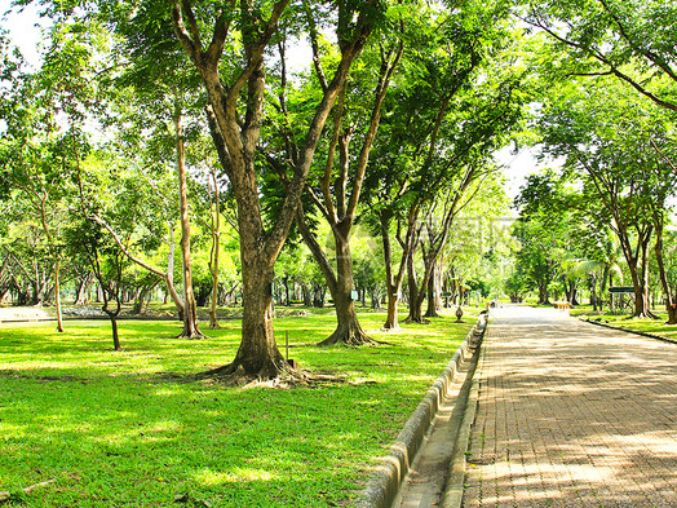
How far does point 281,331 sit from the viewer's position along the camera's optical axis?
24.0 m

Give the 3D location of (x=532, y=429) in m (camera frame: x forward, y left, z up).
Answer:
(7.13, -2.12, -1.91)

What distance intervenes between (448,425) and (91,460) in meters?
4.51

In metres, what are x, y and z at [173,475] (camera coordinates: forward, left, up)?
(5.12, 1.18, -1.61)

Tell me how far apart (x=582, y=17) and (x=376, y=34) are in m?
6.71

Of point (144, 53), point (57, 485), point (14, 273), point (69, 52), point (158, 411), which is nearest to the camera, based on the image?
point (57, 485)

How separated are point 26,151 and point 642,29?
61.0 feet

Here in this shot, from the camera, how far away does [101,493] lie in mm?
4648

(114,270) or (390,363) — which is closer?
(390,363)

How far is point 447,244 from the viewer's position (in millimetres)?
43526

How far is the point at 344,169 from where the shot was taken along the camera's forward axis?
699 inches

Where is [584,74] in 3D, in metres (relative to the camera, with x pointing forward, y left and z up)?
(16.30, -6.20, 4.54)

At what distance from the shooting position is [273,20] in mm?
9680

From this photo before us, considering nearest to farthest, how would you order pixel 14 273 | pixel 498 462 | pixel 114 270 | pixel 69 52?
pixel 498 462 < pixel 69 52 < pixel 114 270 < pixel 14 273

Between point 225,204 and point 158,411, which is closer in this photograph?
point 158,411

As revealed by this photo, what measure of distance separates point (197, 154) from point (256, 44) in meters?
14.5

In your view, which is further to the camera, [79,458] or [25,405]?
[25,405]

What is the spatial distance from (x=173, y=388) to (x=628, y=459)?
6461mm

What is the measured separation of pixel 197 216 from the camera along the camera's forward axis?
101ft

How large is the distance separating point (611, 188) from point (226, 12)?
24810 mm

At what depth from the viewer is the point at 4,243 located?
133 feet

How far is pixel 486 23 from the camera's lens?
16076 mm

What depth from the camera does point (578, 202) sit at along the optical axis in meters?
30.6
